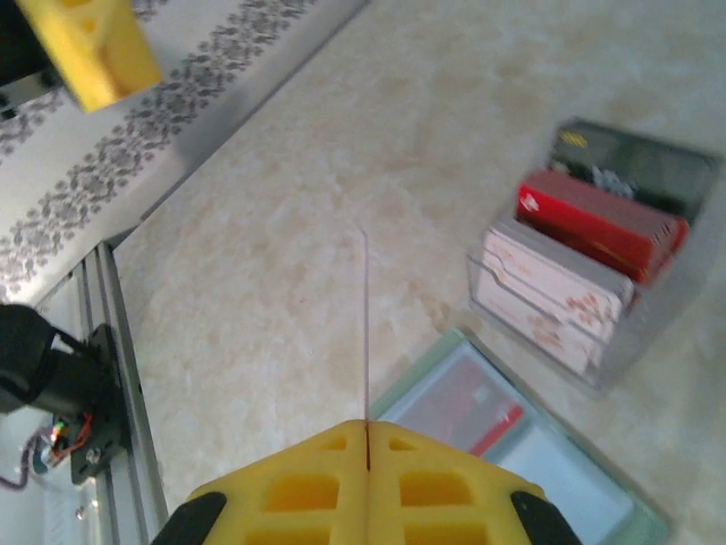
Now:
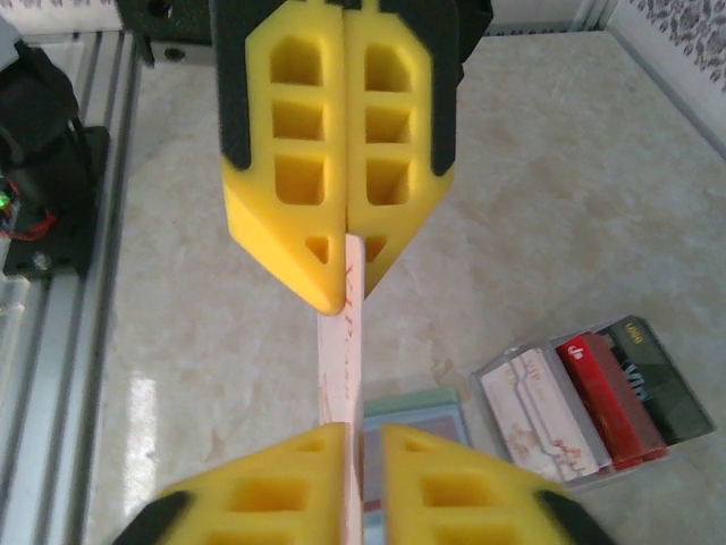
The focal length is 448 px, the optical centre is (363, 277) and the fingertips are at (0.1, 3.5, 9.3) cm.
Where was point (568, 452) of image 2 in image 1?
[586, 305]
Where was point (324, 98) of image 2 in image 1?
out of view
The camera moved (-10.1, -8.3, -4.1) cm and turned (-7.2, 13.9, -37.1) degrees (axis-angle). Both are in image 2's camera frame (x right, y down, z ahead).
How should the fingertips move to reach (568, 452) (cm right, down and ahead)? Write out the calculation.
Same point in image 1: (586, 305)
Lens distortion: small
Corrected for the turn = (586, 305) rotated by (7.2, -13.9, 37.1) degrees = (429, 337)
Parallax in x = 429 − 568 = -139 px
Pixels from centre = 429 − 363 = 66 px
Depth = (focal length × move right − pixels from centre × move ahead) / parallax = (448 × (-10.1) − 66 × (-4.1)) / (-139) = (-4524.8 − (-270.6)) / (-139) = -4254.2 / (-139) = 30.6 cm
Right of the camera ≈ 14.2 cm
Down from the camera ≈ 12.1 cm
From the fingertips = (right, down, depth) − fingertips = (14.2, 12.1, 30.6) − (0.1, 3.5, 9.3) = (14.1, 8.6, 21.3) cm
Is that point where the fingertips would close? no
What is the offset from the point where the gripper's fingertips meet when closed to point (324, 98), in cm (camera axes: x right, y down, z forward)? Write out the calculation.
Same point in image 1: out of view, so can't triangulate
Estimated depth ≈ 9.2 cm
Right of the camera = (x − centre x) × depth / focal length = (324 − 363) × 9.2 / 448 = -0.8 cm
Down from the camera = (y − centre y) × depth / focal length = (98 − 277) × 9.2 / 448 = -3.7 cm
From the fingertips = (right, down, depth) − fingertips = (-0.8, -3.7, 9.2) − (0.1, 3.5, 9.3) = (-0.9, -7.2, -0.1) cm
Is that point where the fingertips would close? no
